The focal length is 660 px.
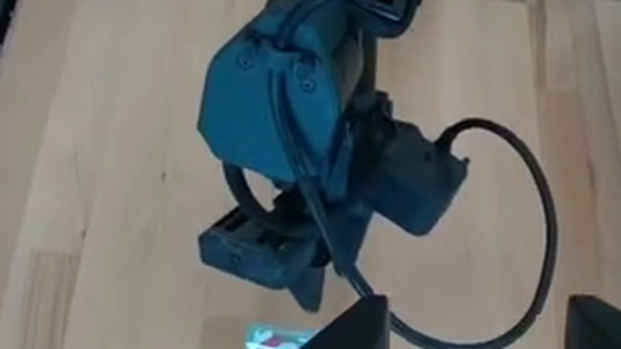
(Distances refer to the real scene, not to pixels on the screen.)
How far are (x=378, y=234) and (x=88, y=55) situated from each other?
0.960 feet

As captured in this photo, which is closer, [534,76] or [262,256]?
[262,256]

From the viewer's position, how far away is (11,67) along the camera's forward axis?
23.03 inches

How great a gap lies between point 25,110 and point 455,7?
1.332 feet

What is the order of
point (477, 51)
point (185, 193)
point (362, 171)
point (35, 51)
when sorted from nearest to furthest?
point (362, 171)
point (185, 193)
point (35, 51)
point (477, 51)

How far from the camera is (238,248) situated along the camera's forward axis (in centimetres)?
34.2

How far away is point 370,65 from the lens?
35.3 cm

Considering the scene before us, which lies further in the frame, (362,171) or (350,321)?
(362,171)

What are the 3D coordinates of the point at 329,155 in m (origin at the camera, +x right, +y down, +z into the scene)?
(0.010, -0.009, 0.308)

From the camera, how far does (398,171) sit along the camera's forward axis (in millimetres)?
359

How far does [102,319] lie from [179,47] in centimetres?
24.9

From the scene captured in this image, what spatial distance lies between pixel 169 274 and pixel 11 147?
0.166m

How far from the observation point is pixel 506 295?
521mm

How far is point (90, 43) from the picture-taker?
602 mm

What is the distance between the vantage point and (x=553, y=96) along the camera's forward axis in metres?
0.618

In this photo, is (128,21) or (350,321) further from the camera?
(128,21)

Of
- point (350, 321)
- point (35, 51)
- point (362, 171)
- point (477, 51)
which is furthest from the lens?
point (477, 51)

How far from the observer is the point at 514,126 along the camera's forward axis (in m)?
0.598

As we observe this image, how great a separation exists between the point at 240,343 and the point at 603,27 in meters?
0.494

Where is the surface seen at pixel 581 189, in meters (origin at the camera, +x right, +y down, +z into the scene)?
(0.251, 0.013, 0.573)

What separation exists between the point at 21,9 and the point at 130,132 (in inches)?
6.19

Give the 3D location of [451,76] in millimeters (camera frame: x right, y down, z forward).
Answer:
(137, -94, 619)

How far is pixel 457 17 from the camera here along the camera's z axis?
2.144 ft
